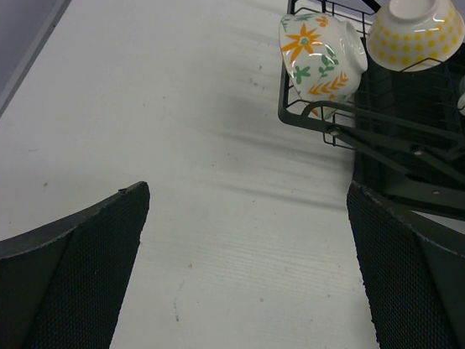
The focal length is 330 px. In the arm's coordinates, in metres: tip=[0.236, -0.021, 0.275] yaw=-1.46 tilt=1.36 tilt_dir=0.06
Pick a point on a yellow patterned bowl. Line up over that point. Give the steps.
Yellow patterned bowl: pixel (418, 29)
Going straight down, the gripper lands at: (194, 282)
Error right in the image ≈ 0.220 m
Error up in the image ≈ 0.259 m
Image right, in the arm's axes = (cos(yaw), sin(yaw)) = (cos(-1.46), sin(-1.46)) = (0.111, -0.994)
Image up, in the arm's axes = (-sin(yaw), cos(yaw)) = (0.994, 0.111)
Move = error right × image right + error up × image up = 0.220 × (0.111, -0.994) + 0.259 × (0.994, 0.111) = (0.282, -0.190) m
Target = tip + move = (0.236, -0.021) + (0.282, -0.190) = (0.518, -0.211) m
Length of the move = √(0.282² + (-0.190)²) = 0.340 m
Lined up to begin with (within 0.02 m)? 0.340 ≥ 0.02, so no
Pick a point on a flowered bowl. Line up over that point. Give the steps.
Flowered bowl: pixel (325, 59)
Going straight down, the gripper lands at: (194, 282)
Error right in the image ≈ 0.086 m
Error up in the image ≈ 0.170 m
Image right, in the arm's axes = (cos(yaw), sin(yaw)) = (cos(-1.46), sin(-1.46)) = (0.111, -0.994)
Image up, in the arm's axes = (-sin(yaw), cos(yaw)) = (0.994, 0.111)
Move = error right × image right + error up × image up = 0.086 × (0.111, -0.994) + 0.170 × (0.994, 0.111) = (0.179, -0.067) m
Target = tip + move = (0.236, -0.021) + (0.179, -0.067) = (0.415, -0.088) m
Length of the move = √(0.179² + (-0.067)²) = 0.191 m
Lined up to begin with (within 0.02 m)? 0.191 ≥ 0.02, so no
